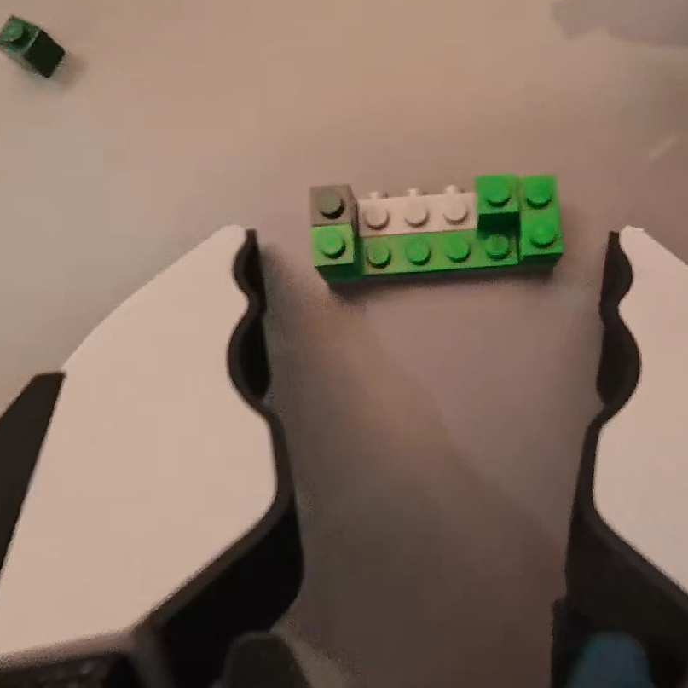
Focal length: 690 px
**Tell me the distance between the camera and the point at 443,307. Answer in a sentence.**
The point at 443,307 sits about 14.2 cm away.

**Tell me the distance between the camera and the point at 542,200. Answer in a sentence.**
The point at 542,200 sits about 12.9 cm away.

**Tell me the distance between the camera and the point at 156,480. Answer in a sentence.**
The point at 156,480 sits about 8.0 cm away.

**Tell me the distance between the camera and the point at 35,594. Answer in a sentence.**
The point at 35,594 sits about 7.1 cm away.

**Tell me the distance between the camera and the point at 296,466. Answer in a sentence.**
The point at 296,466 sits about 14.3 cm away.

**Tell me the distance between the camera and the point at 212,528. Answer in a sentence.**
The point at 212,528 sits about 7.5 cm away.

